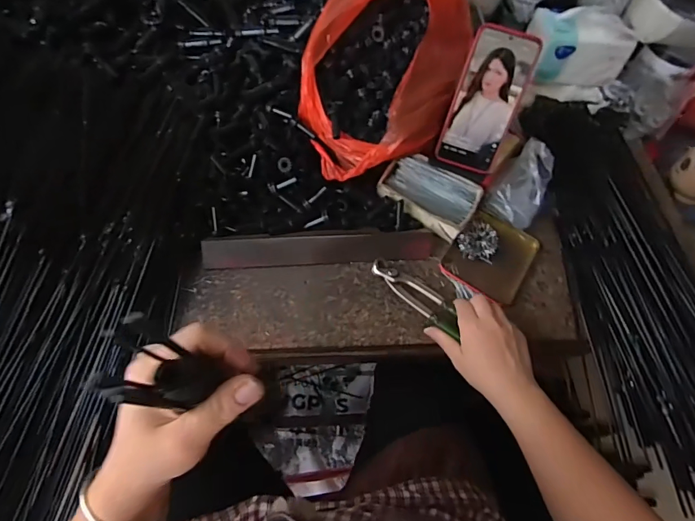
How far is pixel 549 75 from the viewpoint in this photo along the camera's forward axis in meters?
0.69

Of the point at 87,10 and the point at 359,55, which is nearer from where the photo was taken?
the point at 359,55

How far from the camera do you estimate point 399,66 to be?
55.8cm

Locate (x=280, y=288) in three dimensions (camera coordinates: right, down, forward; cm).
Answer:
(-8.3, 3.5, 51.8)

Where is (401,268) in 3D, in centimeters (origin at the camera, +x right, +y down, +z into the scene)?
(7.1, 1.1, 55.0)

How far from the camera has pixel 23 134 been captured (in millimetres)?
467

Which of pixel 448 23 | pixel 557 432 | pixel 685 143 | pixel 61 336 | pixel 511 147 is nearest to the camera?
pixel 557 432

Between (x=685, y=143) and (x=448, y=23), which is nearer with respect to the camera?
(x=448, y=23)

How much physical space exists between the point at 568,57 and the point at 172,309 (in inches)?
27.76

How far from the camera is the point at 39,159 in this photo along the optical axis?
471 millimetres

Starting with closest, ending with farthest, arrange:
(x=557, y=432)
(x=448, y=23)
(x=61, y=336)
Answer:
1. (x=557, y=432)
2. (x=61, y=336)
3. (x=448, y=23)

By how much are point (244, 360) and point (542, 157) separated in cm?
52.1

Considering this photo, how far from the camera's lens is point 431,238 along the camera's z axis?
56.1 centimetres

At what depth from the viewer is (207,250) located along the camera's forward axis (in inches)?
20.19

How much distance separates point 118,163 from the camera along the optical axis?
51.2 cm

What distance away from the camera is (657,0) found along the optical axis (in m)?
0.65

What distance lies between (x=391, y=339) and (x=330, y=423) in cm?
79.6

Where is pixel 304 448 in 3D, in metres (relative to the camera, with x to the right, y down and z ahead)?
(-0.118, 0.522, 1.164)

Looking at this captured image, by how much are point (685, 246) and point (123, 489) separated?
0.73 meters

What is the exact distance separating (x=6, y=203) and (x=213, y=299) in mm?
237

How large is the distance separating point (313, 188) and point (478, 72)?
0.25m

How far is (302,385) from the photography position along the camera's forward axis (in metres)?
1.24
